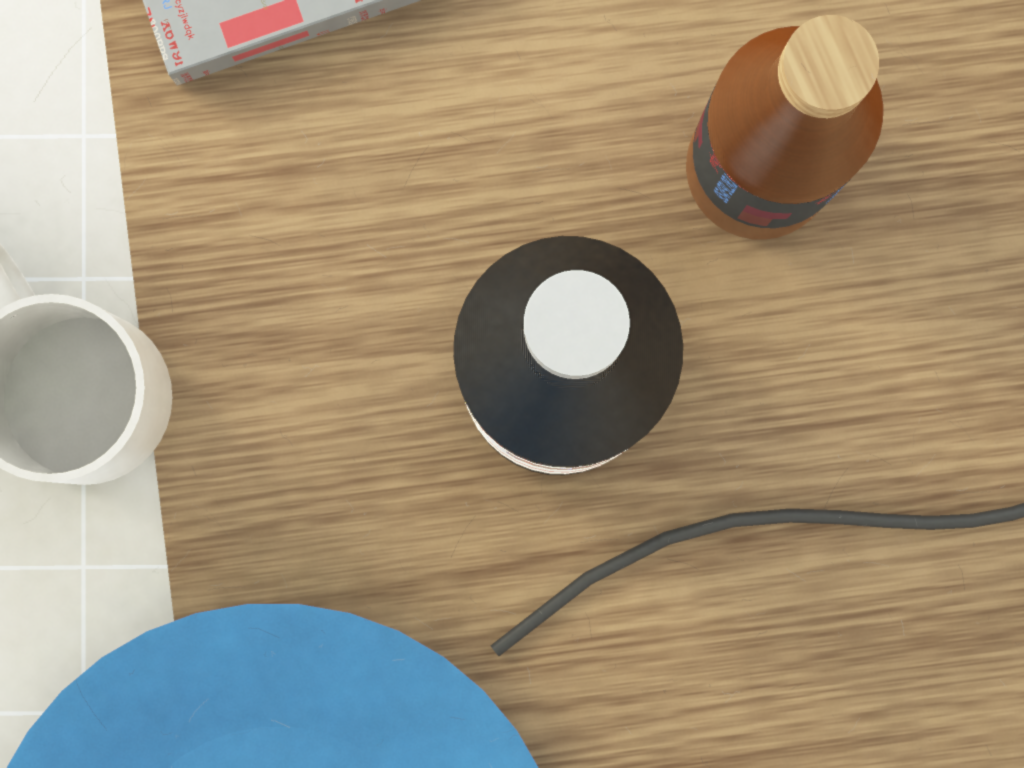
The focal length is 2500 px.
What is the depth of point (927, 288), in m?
1.01
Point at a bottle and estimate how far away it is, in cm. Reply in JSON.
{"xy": [567, 353], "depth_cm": 70.9}
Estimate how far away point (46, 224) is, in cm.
101.5
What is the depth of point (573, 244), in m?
0.82
